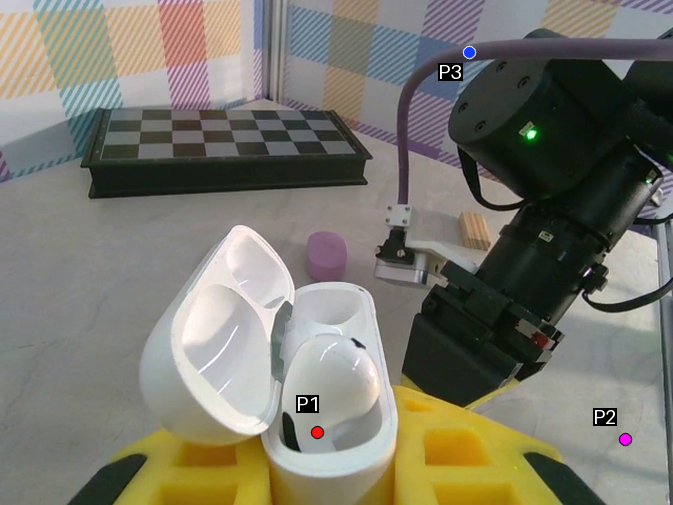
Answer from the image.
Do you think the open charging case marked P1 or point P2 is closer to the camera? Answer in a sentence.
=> The open charging case marked P1 is closer to the camera.
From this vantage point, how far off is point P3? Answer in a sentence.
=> The depth is 7.2 inches.
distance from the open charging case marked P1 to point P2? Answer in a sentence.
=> It's about 14.3 inches.
